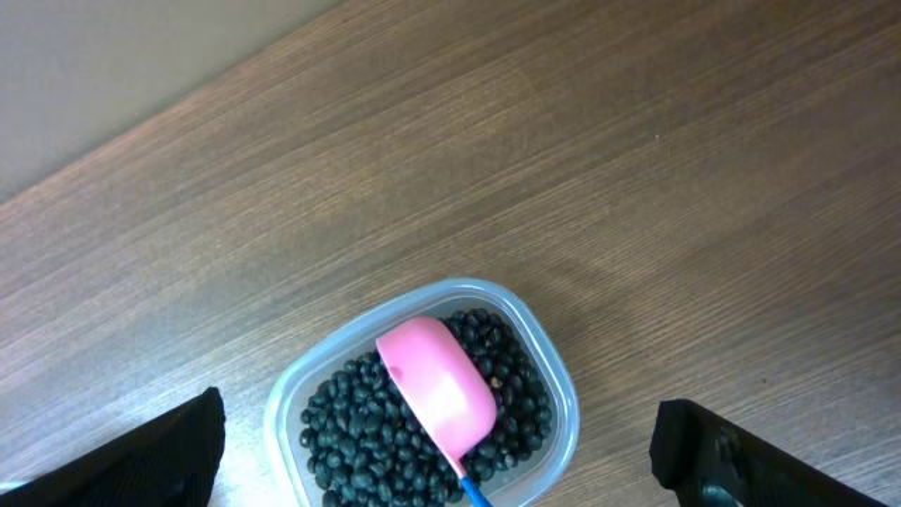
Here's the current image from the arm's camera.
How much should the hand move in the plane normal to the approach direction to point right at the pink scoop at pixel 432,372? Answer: Left by 0.3 inches, then down by 2.5 inches.
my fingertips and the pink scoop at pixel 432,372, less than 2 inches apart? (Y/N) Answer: N.
